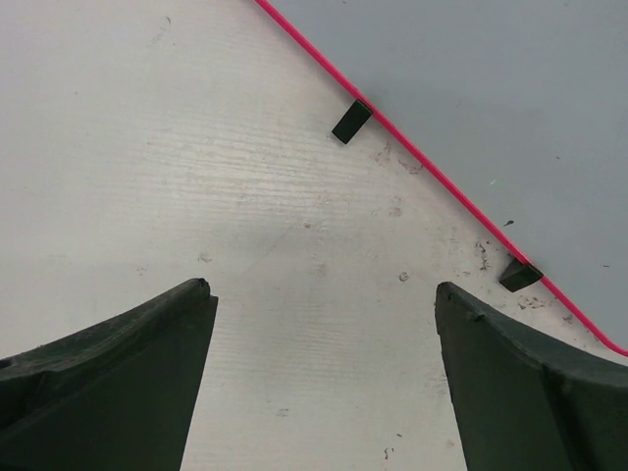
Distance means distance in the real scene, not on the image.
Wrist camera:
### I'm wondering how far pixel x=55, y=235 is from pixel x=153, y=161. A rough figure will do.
77mm.

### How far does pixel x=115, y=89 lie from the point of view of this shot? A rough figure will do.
274mm.

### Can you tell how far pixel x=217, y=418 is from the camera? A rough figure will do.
292mm.

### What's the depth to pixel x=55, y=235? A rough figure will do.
276mm.

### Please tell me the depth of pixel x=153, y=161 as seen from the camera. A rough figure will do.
279mm.

